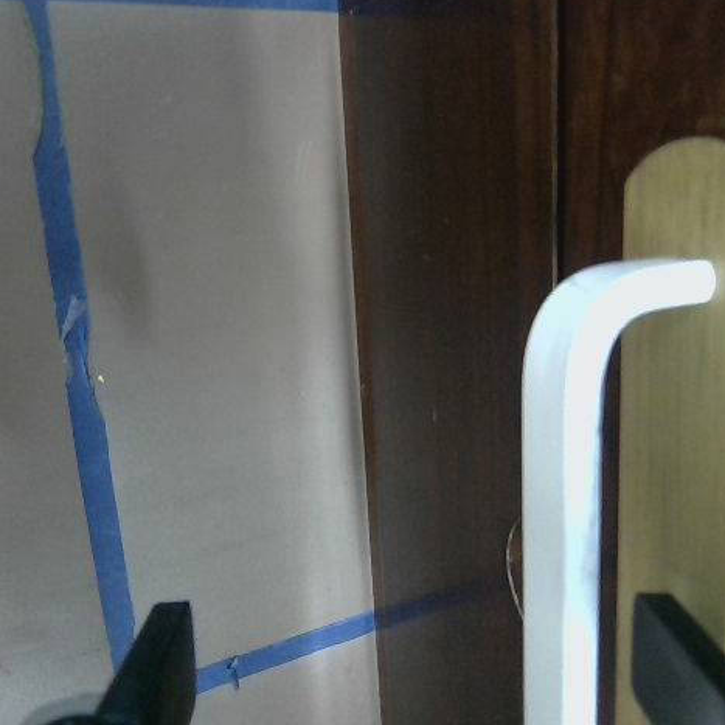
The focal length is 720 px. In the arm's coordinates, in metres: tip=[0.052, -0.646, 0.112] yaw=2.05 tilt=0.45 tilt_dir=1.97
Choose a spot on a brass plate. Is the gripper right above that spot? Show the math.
Brass plate: pixel (697, 416)
Going straight down, the gripper lands at: (249, 471)
Offset right in the image ~ 0.036 m
Offset up in the image ~ 0.049 m
Image right, in the arm's axes = (cos(yaw), sin(yaw)) = (cos(2.05), sin(2.05)) = (-0.461, 0.887)
Image up, in the arm's axes = (-sin(yaw), cos(yaw)) = (-0.887, -0.461)
Move = offset right * image right + offset up * image up = 0.036 * (-0.461, 0.887) + 0.049 * (-0.887, -0.461) = (-0.060, 0.009) m
New position = tip + move = (0.052, -0.646) + (-0.060, 0.009) = (-0.008, -0.637) m
Length of the move = sqrt((-0.060)**2 + 0.009**2) = 0.061 m
Lined up (within 0.02 m)? 0.061 >= 0.02, so no
